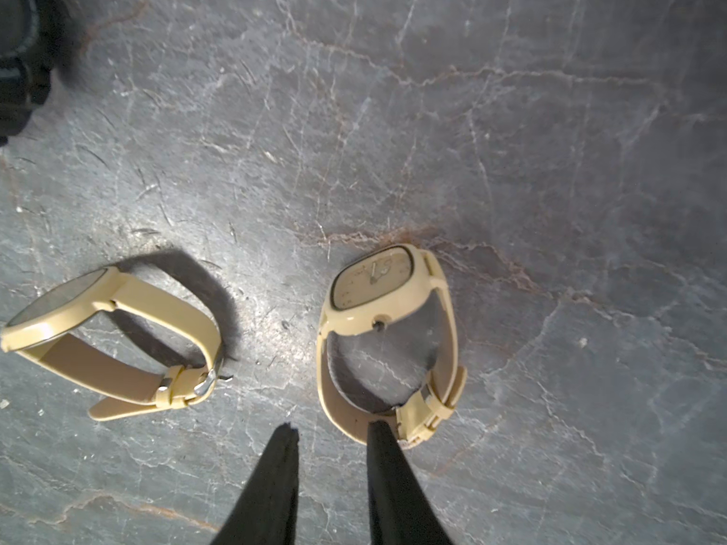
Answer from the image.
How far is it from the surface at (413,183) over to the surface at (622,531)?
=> 18.0 cm.
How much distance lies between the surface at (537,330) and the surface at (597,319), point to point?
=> 2.1 cm.
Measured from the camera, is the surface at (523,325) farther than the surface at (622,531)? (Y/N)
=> N.
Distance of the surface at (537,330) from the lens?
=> 13.1 cm.
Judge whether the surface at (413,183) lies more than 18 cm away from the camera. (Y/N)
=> N.
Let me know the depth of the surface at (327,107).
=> 10.5 cm.
